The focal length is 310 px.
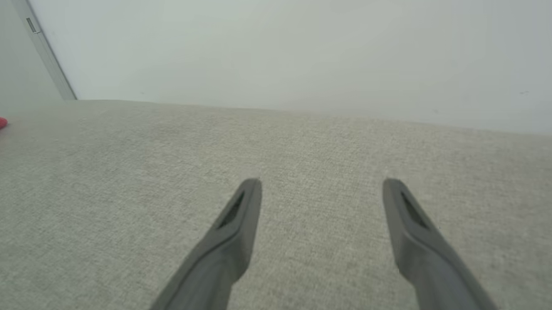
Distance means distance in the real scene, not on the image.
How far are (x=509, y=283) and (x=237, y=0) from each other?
53.3cm

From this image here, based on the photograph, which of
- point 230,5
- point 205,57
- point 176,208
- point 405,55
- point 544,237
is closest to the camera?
point 544,237

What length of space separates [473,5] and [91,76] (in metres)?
0.841

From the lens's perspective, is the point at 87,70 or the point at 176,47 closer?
the point at 176,47

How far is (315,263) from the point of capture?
137mm

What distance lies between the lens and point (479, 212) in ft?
0.483

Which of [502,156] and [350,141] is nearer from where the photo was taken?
[502,156]

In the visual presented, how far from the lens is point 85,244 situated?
178 mm

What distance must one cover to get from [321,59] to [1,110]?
2.481ft

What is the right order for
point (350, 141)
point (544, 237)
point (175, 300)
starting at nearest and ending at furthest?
point (175, 300), point (544, 237), point (350, 141)

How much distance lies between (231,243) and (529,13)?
1.452 ft

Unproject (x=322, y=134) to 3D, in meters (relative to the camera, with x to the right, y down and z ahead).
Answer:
(0.042, -0.018, 0.268)

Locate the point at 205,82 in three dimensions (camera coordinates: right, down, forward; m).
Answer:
(-0.137, -0.145, 0.639)

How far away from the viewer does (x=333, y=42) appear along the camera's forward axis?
468mm

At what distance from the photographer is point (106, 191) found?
0.225 metres

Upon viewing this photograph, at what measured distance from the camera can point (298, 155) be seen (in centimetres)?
23.4

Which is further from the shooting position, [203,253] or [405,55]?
[405,55]

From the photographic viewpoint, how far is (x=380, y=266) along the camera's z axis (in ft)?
0.424

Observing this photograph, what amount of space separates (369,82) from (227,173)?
32.9 cm

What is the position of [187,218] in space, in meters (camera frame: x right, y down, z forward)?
(-0.050, 0.037, 0.183)

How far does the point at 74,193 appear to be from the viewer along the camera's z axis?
0.231 meters

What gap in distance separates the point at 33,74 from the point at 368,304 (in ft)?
3.194

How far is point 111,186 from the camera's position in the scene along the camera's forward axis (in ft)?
0.755
